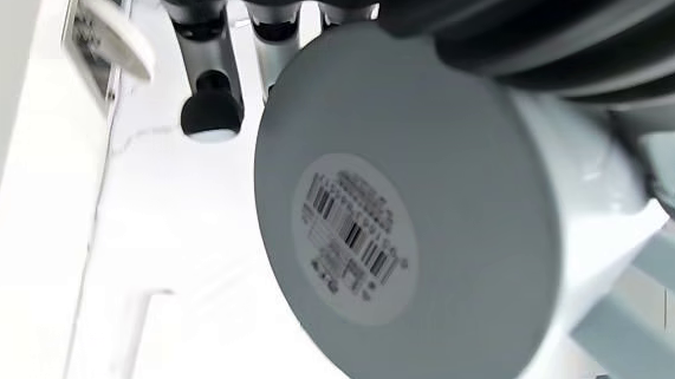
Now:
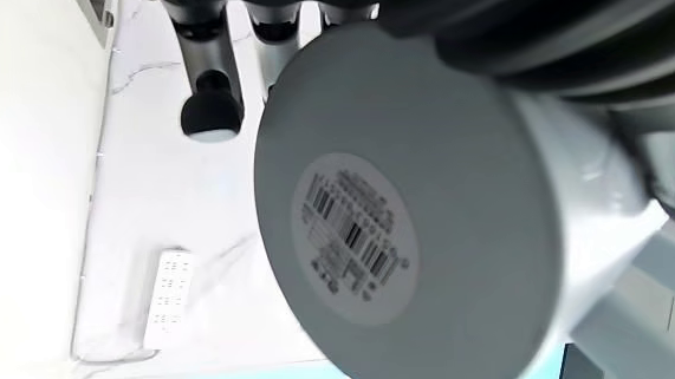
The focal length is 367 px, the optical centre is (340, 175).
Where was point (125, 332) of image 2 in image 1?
[114, 375]
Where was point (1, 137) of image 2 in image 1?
[27, 189]
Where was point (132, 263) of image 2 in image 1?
[122, 307]
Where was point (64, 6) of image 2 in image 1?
[75, 91]
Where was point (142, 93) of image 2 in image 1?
[135, 155]
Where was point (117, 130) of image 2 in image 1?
[112, 187]
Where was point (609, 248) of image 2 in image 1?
on the gripper
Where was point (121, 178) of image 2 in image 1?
[114, 229]
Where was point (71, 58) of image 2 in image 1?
[78, 129]
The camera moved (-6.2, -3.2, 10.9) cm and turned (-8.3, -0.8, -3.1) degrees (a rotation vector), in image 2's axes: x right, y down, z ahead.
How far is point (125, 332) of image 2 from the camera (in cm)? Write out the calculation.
In image 1: (114, 375)
Lens distortion: small
With the camera's turn undone = (114, 375) rotated by (8.3, 0.8, 3.1) degrees = (126, 298)
Parallax in y = 298 − 332 = -34 px
Pixels from centre = 298 − 175 = 123 px
Depth = (focal length × move down − pixels from centre × move ahead) / parallax = (367 × (-3.2) − 123 × 10.9) / (-34) = (-1174.4 − 1340.7) / (-34) = -2515.1 / (-34) = 74.0 cm
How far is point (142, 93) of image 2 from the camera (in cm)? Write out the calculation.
In image 1: (135, 155)
Lens distortion: small
With the camera's turn undone = (135, 155) rotated by (8.3, 0.8, 3.1) degrees = (140, 90)
Parallax in y = 90 − 93 = -3 px, too small to triangulate
Estimated depth ≈ 69.4 cm
